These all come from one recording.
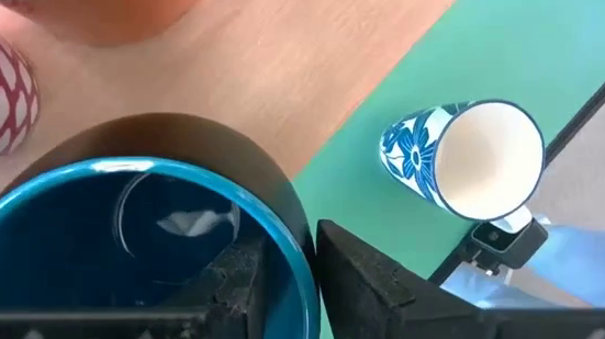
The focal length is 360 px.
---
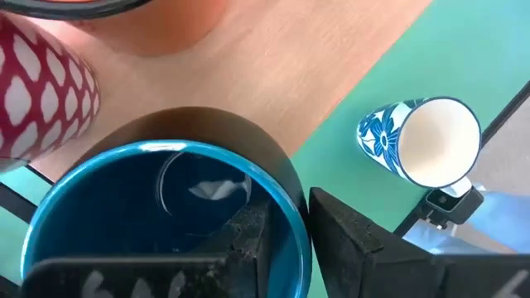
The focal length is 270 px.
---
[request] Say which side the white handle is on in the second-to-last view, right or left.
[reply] right
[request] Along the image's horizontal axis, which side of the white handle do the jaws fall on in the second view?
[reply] left
